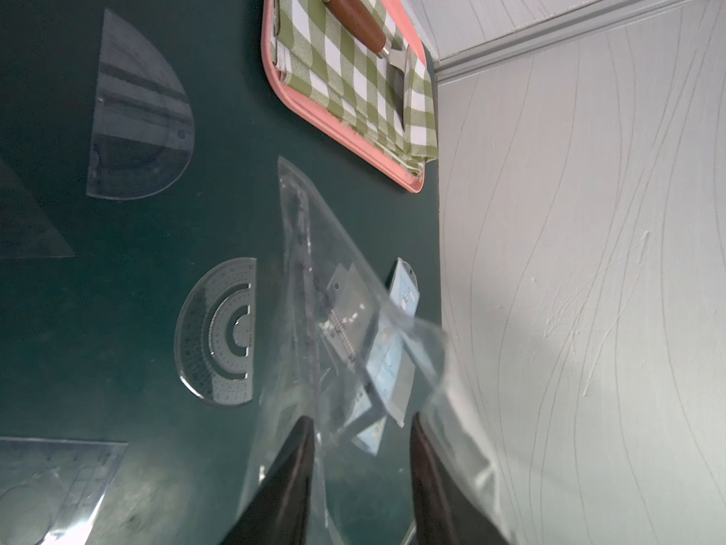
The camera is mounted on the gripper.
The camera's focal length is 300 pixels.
Query: How far into the scene is the spot at (420,159), counting from the camera?
Result: 17.4 inches.
Query: Estimate depth: the spot at (242,102).
Result: 8.4 inches.
Query: Between the spot at (130,45) and the spot at (536,488), which is further from where the shot was taken?
Result: The spot at (536,488).
Query: I want to know how far the spot at (259,296) is from the camera.
Result: 9.0 inches.
